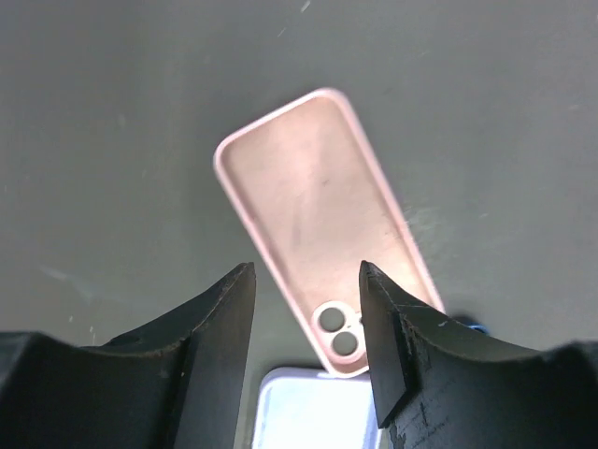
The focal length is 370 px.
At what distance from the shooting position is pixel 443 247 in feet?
0.708

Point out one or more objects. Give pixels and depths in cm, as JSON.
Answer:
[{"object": "pink case", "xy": [318, 215], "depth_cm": 20.1}]

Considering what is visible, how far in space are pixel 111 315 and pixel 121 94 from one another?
0.397 feet

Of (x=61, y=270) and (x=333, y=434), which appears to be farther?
(x=333, y=434)

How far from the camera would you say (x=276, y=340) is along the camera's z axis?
216mm

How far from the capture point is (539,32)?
0.201m

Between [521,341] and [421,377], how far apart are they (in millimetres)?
205

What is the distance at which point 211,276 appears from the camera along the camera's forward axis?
0.206 meters

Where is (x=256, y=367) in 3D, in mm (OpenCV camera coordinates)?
(-28, 84, 217)

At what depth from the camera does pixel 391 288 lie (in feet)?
0.367

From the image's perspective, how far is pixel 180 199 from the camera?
199mm

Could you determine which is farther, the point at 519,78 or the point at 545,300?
the point at 545,300

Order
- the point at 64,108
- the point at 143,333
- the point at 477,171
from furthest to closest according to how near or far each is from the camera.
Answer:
the point at 477,171 → the point at 64,108 → the point at 143,333

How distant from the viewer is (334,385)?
21.4 centimetres

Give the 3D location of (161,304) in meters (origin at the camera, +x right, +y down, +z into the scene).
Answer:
(-0.081, 0.045, 0.207)

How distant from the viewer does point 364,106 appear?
0.199m

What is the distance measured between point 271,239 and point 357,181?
0.189 feet

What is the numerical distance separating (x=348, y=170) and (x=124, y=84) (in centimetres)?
12.5
